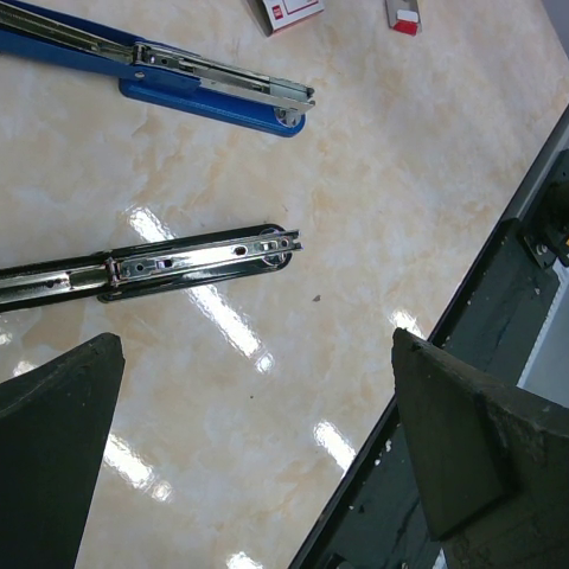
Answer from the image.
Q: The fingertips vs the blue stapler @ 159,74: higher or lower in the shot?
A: lower
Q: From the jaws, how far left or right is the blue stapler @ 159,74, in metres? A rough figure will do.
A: left: 0.06
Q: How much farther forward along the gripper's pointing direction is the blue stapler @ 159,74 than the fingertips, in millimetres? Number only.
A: 215
